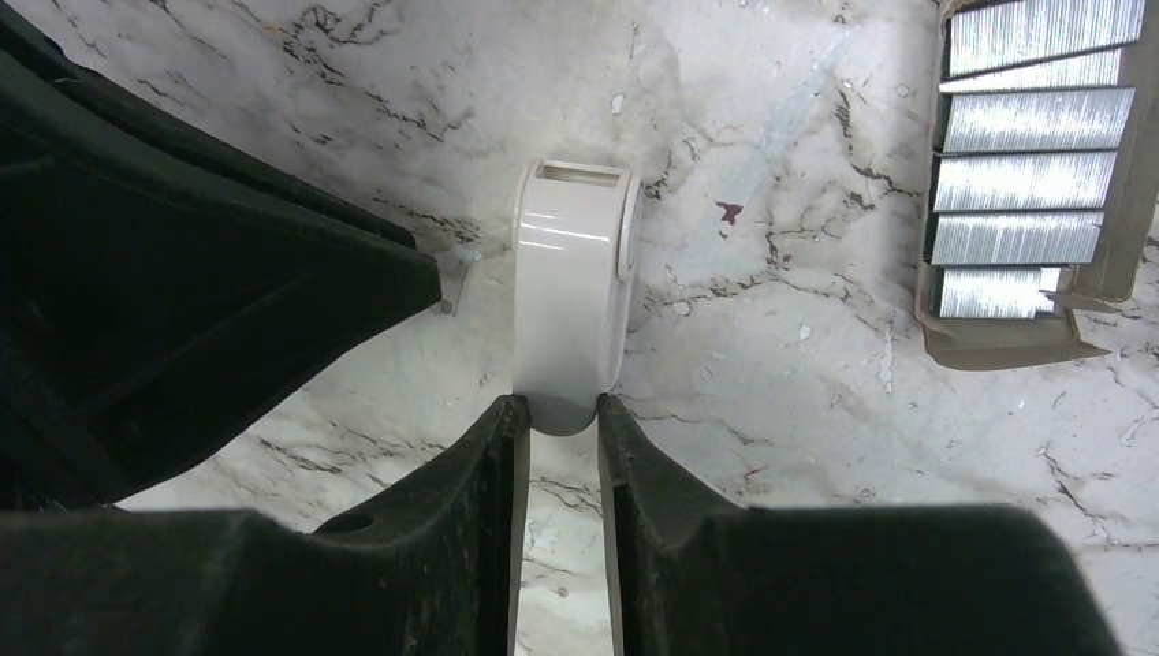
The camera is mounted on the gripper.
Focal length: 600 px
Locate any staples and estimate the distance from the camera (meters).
column 1028, row 176, 0.129 m

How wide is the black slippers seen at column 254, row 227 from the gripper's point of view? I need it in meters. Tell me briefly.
This photo doesn't show any black slippers.

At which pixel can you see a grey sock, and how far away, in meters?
I don't see a grey sock.

